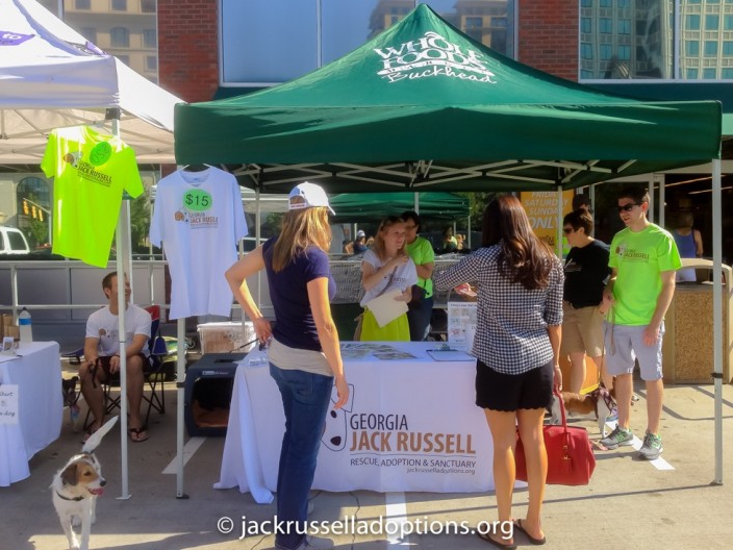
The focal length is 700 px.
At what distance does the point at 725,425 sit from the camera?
5.91 metres

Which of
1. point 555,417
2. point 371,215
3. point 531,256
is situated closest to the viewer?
point 531,256

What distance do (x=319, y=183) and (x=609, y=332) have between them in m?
3.15

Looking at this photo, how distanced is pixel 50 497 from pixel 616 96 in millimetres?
4469

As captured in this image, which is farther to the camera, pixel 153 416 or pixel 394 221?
pixel 153 416

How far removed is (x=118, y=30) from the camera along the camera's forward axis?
409 inches

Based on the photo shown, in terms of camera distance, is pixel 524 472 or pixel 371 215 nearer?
pixel 524 472

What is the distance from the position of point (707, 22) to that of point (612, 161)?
5.80 m

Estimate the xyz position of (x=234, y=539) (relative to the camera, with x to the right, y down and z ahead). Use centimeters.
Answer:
(-72, 144, 382)

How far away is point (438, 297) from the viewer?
895cm

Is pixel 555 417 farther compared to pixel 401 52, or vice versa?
pixel 401 52

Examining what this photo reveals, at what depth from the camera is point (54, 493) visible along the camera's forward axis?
11.8 ft

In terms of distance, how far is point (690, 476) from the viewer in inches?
184

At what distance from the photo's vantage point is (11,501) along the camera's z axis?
4366 mm

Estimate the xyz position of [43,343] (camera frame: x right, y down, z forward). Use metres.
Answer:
(-2.51, 0.53, 5.44)

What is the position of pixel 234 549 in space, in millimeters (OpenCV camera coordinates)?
(-694, 1445, 3693)

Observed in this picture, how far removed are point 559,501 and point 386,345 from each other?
1.53m

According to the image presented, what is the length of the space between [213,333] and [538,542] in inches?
182

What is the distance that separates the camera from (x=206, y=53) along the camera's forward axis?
979 cm

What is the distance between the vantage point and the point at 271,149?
410 centimetres

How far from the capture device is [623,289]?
4.94 metres

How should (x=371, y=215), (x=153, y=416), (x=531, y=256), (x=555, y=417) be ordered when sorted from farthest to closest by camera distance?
(x=371, y=215) → (x=153, y=416) → (x=555, y=417) → (x=531, y=256)

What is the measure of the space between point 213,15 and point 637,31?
236 inches
